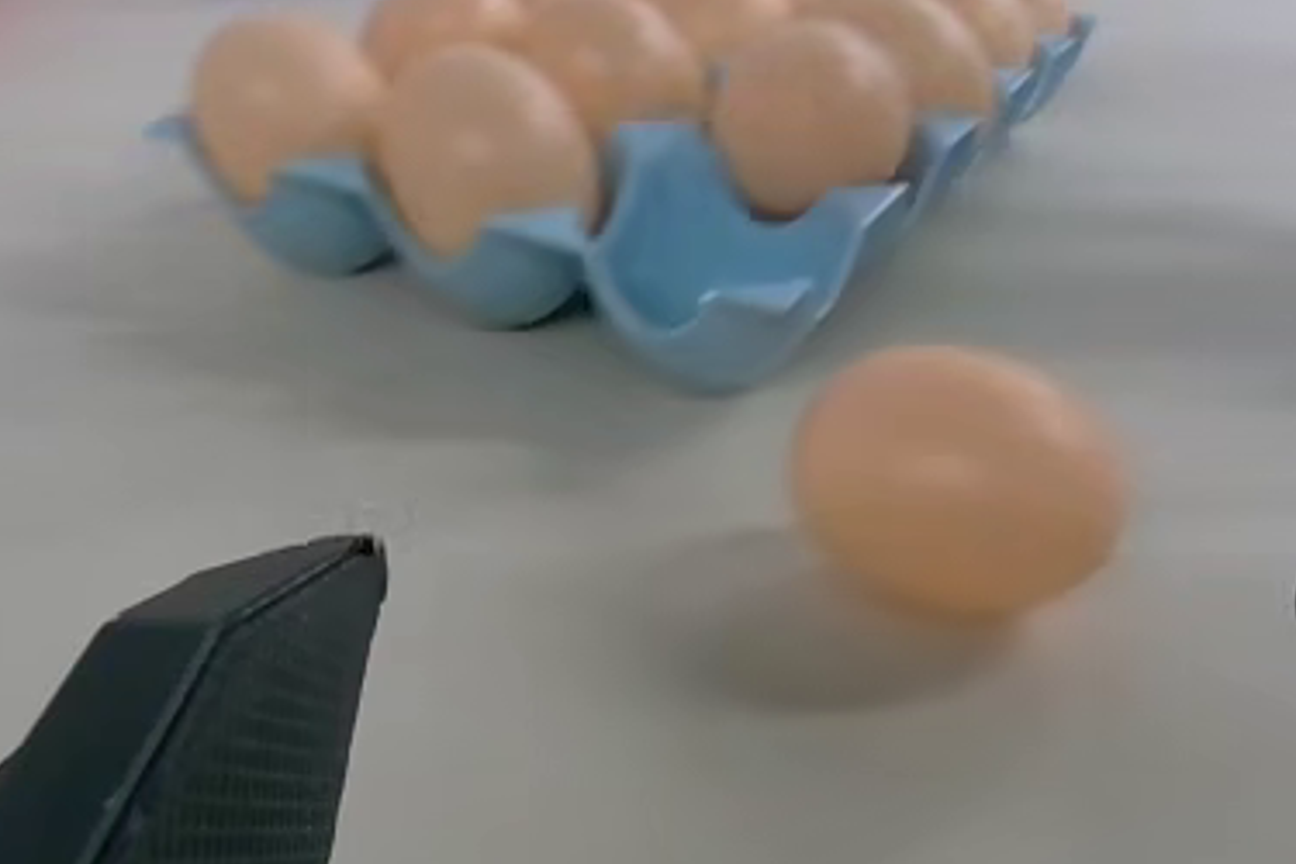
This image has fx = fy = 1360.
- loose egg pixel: (959, 478)
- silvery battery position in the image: no silvery battery in view
